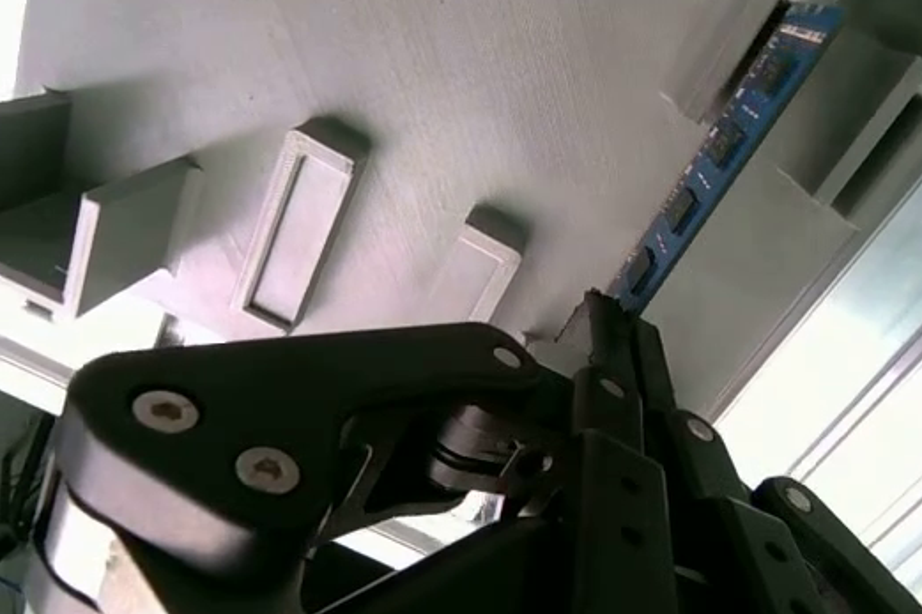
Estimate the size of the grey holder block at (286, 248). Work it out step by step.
Actual size ≈ 5.8 cm
Opposite edges: (259, 319), (335, 123)
Size in the image = √((335 − 259)² + (319 − 123)²) = 210 px
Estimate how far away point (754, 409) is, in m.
0.221
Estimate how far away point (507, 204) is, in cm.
18.7
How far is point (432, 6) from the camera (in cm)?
16.4
